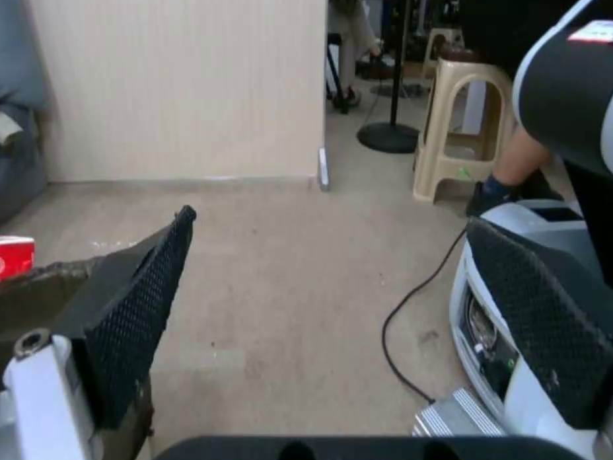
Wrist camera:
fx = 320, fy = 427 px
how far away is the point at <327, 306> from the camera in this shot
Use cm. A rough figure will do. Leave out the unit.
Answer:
88
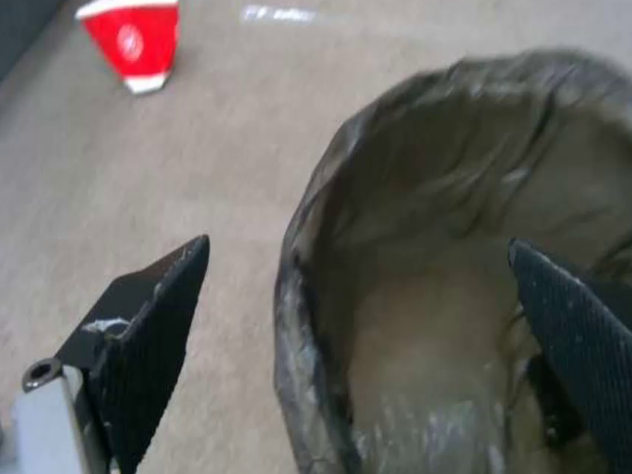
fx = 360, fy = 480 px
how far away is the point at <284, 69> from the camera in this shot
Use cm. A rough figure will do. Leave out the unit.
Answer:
66
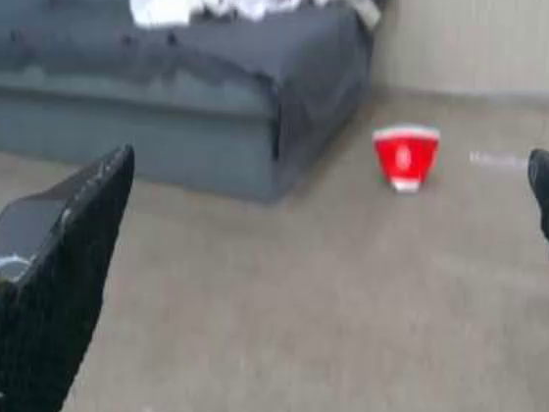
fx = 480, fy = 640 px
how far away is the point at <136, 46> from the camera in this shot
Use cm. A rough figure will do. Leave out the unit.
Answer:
113
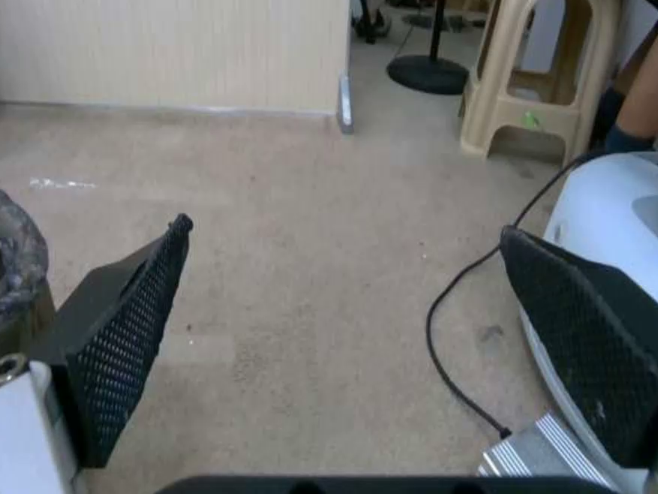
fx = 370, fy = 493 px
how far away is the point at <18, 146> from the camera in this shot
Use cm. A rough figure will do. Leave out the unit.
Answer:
100
